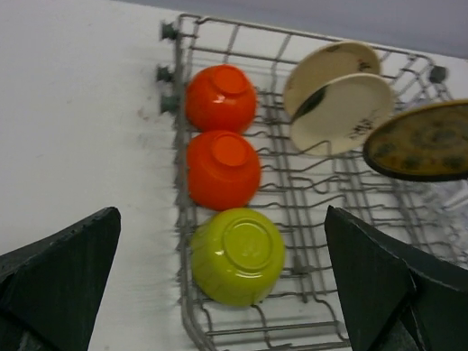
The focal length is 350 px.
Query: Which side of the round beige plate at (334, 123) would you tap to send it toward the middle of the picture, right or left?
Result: Right
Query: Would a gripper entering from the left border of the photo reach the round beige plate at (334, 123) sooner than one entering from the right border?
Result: No
